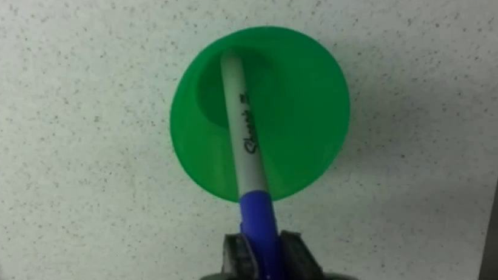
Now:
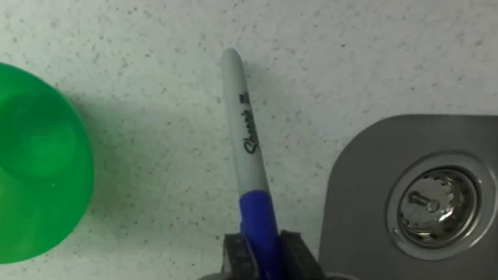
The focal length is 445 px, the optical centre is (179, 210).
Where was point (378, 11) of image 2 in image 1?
out of view
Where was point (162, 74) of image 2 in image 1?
[352, 7]
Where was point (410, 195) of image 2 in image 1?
out of view
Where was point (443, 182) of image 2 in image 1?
out of view
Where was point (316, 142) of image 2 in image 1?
out of view
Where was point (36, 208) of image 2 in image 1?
hidden
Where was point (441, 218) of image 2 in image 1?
out of view
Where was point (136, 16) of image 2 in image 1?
out of view
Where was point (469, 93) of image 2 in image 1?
out of view
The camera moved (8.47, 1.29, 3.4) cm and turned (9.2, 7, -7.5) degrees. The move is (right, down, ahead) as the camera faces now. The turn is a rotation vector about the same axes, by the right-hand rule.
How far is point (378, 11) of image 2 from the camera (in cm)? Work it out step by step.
Same point in image 1: out of view, so can't triangulate
Depth ≈ 23.5 cm
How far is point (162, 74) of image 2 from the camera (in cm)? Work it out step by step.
Same point in image 1: (352, 7)
Lens distortion: small
Corrected for the turn = (352, 7) rotated by (-9.2, -7, 7.5) degrees = (303, 112)
Disparity in x = 303 − 162 = 141 px
Pixels from centre = 303 − 179 = 124 px
Depth = (focal length × move right − pixels from centre × move ahead) ÷ disparity = (445 × 8.47 − 124 × 3.4) ÷ 141 = (3769.15 − 421.6) ÷ 141 = 3347.55 ÷ 141 = 23.7 cm
